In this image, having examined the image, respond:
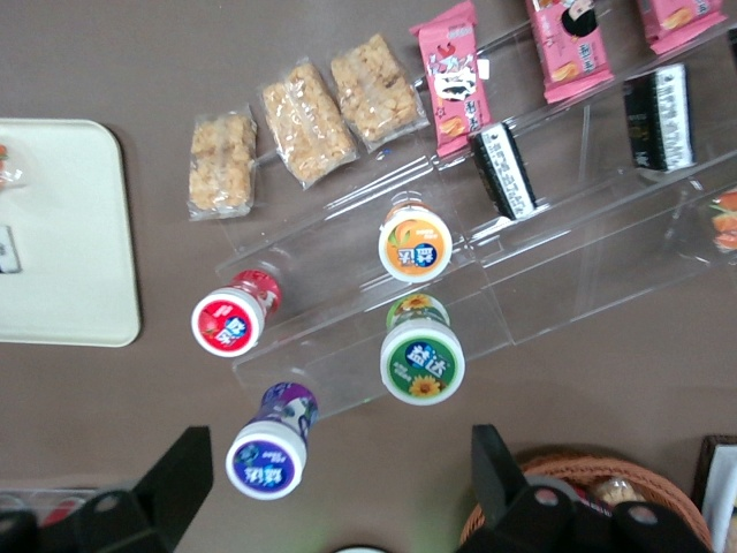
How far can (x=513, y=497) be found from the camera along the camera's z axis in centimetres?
10.0

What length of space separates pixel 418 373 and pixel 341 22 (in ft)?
1.200

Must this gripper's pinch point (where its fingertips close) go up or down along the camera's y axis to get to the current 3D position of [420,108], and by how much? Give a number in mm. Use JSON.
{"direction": "up", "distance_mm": 210}

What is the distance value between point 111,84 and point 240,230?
8.19 inches

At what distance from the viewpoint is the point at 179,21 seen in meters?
0.459

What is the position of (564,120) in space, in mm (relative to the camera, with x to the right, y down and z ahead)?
(199, -163, 458)

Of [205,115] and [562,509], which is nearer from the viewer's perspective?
[562,509]

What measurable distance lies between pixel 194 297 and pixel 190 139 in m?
0.183

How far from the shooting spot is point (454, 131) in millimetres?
410

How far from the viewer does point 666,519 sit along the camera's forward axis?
0.286 feet

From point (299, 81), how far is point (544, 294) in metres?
0.348

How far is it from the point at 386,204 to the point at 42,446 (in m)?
0.573

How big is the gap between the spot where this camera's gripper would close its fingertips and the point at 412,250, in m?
0.195

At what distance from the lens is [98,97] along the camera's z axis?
483mm

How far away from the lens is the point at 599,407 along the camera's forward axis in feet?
1.756

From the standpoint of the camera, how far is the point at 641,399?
0.529 metres

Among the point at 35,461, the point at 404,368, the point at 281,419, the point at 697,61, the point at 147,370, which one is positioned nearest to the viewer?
the point at 404,368

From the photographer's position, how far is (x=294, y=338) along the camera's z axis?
0.385 meters

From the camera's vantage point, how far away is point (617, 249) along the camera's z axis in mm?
487

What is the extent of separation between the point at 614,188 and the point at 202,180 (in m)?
0.432

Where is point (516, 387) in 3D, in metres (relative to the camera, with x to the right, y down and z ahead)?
(0.173, 0.134, 0.535)

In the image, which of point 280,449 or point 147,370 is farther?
point 147,370

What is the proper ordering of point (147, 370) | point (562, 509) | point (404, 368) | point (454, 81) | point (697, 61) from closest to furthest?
point (562, 509), point (404, 368), point (454, 81), point (697, 61), point (147, 370)

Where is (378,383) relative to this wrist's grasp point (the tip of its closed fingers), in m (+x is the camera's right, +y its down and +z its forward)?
(0.014, 0.039, 0.233)

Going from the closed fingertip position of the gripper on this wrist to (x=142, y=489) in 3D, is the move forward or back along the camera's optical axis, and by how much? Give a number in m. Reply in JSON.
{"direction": "back", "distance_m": 0.049}

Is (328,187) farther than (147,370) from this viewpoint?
No

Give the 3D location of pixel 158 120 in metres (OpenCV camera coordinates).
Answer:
(-0.237, -0.173, 0.485)
